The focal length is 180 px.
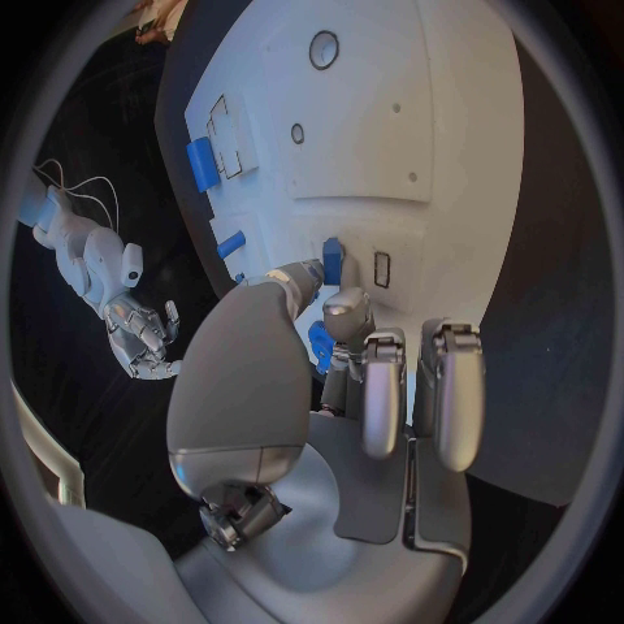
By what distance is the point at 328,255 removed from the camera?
13.0 cm

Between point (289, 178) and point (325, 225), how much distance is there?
46mm

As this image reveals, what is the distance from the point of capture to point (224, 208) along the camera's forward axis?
0.805 ft

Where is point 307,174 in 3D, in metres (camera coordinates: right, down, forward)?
(-0.005, -0.084, 0.123)

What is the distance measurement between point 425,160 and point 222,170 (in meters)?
0.214

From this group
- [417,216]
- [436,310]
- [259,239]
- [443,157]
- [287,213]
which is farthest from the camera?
[259,239]

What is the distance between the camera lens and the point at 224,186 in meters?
0.216

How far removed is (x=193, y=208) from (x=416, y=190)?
484 mm

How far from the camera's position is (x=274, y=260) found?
0.226 m

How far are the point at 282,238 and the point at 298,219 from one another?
4.3 cm

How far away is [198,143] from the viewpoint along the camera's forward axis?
0.167 metres

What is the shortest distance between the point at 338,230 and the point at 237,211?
0.558 ft

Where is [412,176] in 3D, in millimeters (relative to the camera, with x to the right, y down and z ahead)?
(55, -60, 80)

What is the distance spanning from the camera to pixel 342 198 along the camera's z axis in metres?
0.123

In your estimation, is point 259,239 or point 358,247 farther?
point 259,239

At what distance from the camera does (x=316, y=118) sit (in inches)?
3.69

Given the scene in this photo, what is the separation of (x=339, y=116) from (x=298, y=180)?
0.055m

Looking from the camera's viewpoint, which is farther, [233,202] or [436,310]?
[233,202]

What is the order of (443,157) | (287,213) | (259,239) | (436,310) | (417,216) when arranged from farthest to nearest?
(259,239)
(287,213)
(436,310)
(417,216)
(443,157)

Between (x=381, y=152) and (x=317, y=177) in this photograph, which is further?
(x=317, y=177)

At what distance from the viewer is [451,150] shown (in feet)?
0.203

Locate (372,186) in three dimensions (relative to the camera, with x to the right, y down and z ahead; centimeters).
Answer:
(3.6, -6.2, 9.8)

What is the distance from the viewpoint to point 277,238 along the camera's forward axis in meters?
0.199
